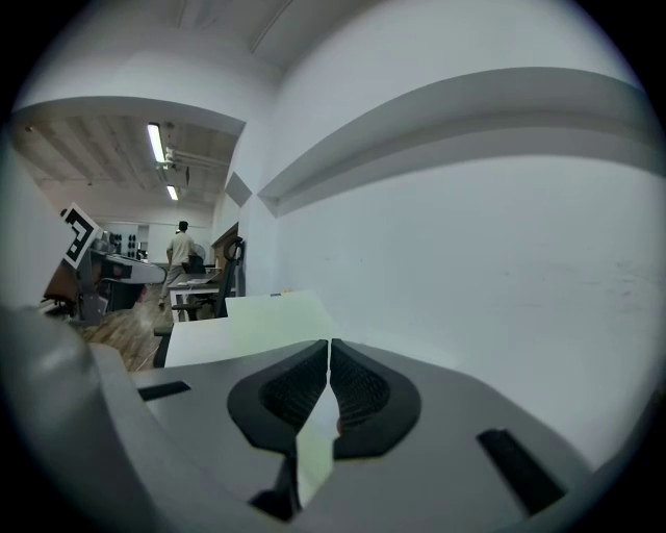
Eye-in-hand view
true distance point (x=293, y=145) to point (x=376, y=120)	44 centimetres
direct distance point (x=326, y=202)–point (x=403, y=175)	37 centimetres
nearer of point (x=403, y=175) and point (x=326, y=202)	point (x=403, y=175)
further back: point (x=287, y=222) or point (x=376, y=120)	point (x=287, y=222)
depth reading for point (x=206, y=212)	455 centimetres
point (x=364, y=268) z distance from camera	56 centimetres
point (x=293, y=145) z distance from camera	64 centimetres
